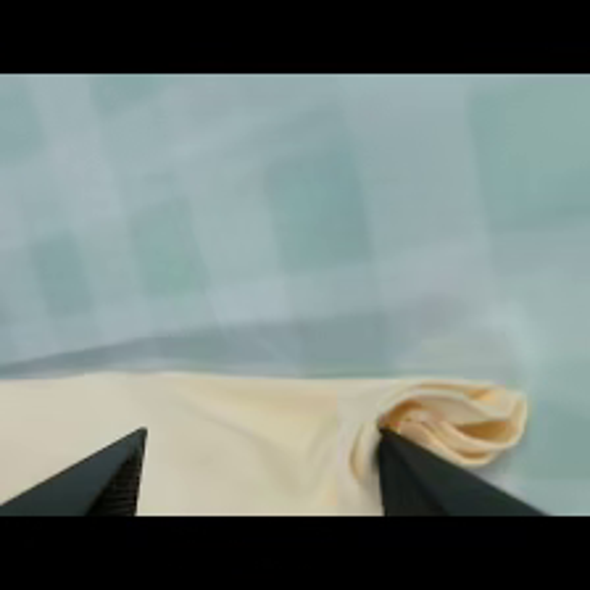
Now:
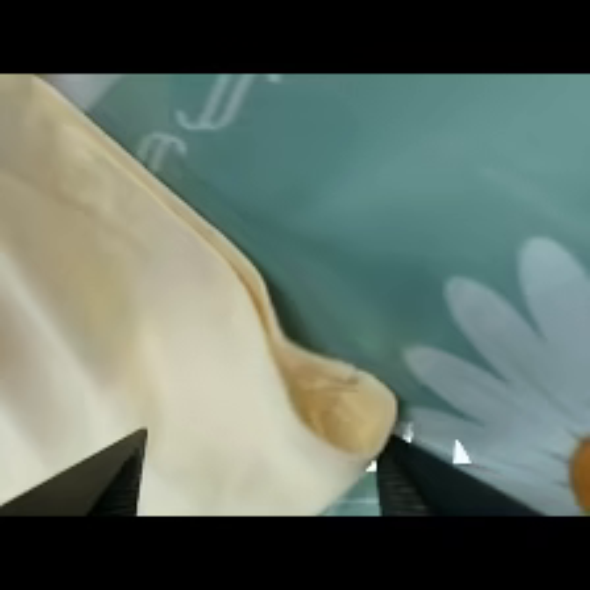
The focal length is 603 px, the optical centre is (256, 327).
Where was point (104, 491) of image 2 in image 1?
on the gripper
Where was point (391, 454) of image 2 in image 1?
on the gripper
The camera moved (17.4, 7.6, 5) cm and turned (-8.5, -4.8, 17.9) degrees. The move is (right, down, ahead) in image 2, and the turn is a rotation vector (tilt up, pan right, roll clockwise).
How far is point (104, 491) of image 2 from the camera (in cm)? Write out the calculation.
Same point in image 1: it moves with the camera, so can't triangulate
Depth ≈ 15.2 cm
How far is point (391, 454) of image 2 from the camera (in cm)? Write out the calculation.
Same point in image 1: it moves with the camera, so can't triangulate
Depth ≈ 17.8 cm
